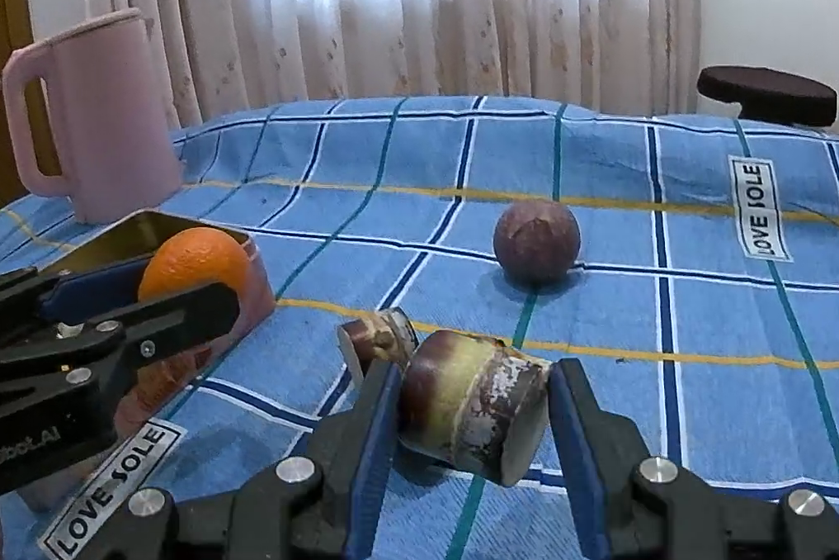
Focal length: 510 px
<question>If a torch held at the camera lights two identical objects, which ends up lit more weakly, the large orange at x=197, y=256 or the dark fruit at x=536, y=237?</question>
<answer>the dark fruit</answer>
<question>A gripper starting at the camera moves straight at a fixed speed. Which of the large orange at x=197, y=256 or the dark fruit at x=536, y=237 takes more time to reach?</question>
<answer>the dark fruit</answer>
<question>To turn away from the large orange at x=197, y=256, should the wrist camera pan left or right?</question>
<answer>right</answer>
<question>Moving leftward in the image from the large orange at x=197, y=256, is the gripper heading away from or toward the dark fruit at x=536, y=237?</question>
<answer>away from</answer>
